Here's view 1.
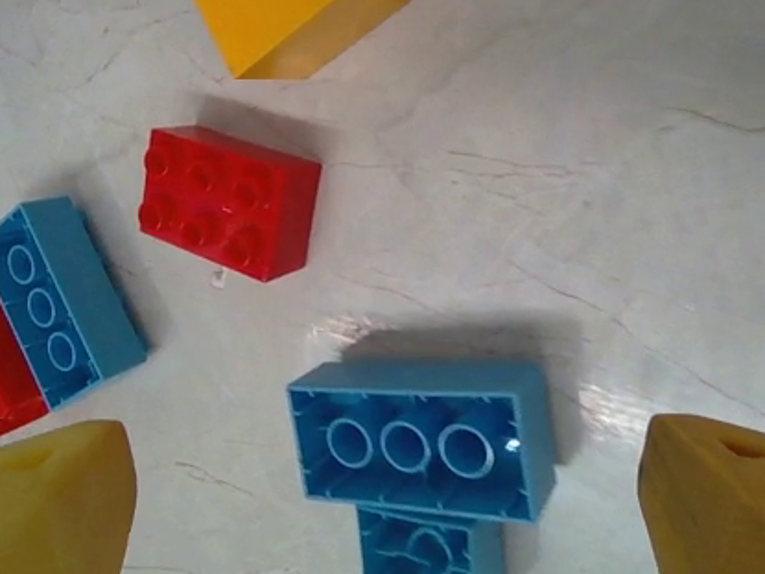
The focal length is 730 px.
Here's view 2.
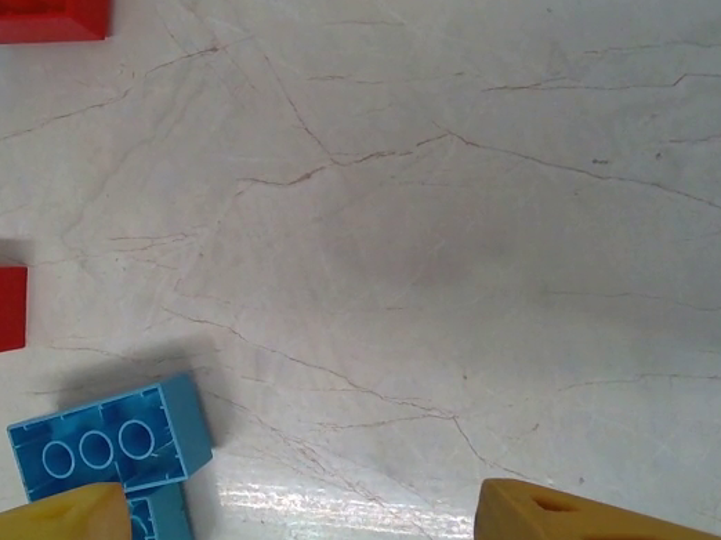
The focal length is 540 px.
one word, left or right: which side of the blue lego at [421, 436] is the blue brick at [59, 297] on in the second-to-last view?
left
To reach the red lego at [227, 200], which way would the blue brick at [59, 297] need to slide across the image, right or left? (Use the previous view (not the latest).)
right
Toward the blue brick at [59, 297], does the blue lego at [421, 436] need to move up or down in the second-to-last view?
up
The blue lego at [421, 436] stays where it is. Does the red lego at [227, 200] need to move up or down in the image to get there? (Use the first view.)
down
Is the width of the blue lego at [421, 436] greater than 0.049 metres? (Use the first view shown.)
nope
